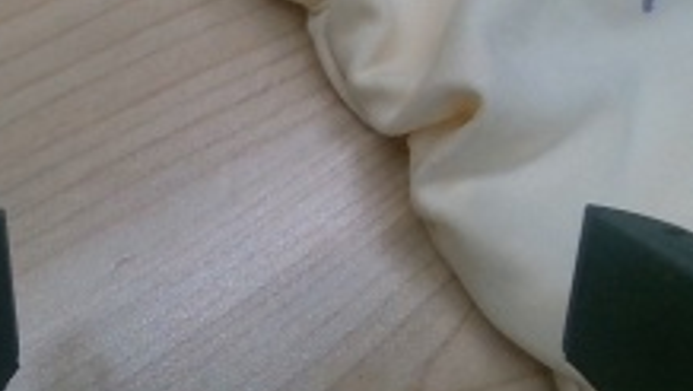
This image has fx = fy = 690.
<question>Which is at a greater distance from the camera, the spot at pixel <510, 281> or the spot at pixel <287, 30>?</question>
<answer>The spot at pixel <287, 30></answer>
<question>Measure the spot at pixel <265, 278> to the spot at pixel <510, 281>, straight line. (in mm)</question>
<answer>43 mm</answer>
<question>Estimate how far from the lens the spot at pixel <49, 106> is. (in mm)</question>
<answer>134 mm</answer>
<question>If I'm looking through this camera, how far away is the spot at pixel <27, 74>? (in mm)</question>
<answer>136 mm</answer>
<question>What depth would a depth sensor at the camera report for the spot at pixel <414, 265>? (in mm)</question>
<answer>138 mm</answer>
